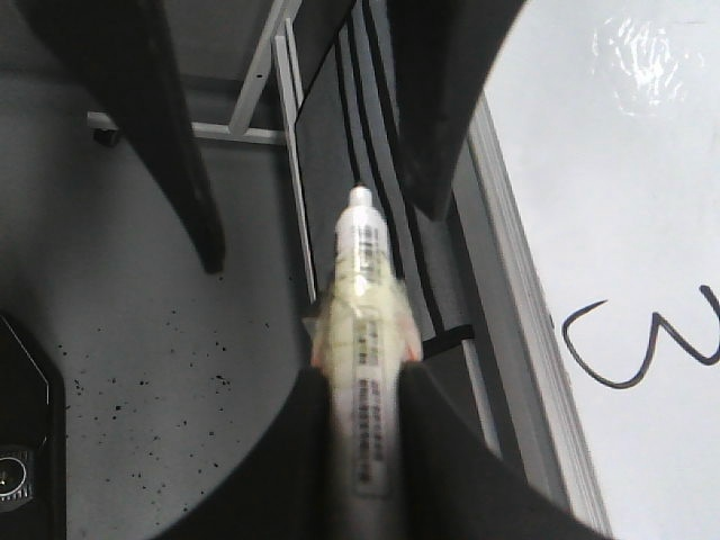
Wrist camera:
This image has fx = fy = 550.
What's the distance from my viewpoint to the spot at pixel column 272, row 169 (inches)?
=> From where the picture was taken, the spot at pixel column 272, row 169 is about 49.4 in away.
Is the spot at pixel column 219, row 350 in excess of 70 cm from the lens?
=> yes
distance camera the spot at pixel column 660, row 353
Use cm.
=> Along the camera's viewing axis, the spot at pixel column 660, row 353 is 29.8 cm out.
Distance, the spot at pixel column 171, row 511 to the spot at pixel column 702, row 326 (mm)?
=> The estimated distance from the spot at pixel column 702, row 326 to the spot at pixel column 171, row 511 is 893 mm.
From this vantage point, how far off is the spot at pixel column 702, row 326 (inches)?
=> The distance from the camera to the spot at pixel column 702, row 326 is 11.4 in.
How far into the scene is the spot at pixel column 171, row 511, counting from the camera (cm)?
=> The spot at pixel column 171, row 511 has a depth from the camera of 92.4 cm.
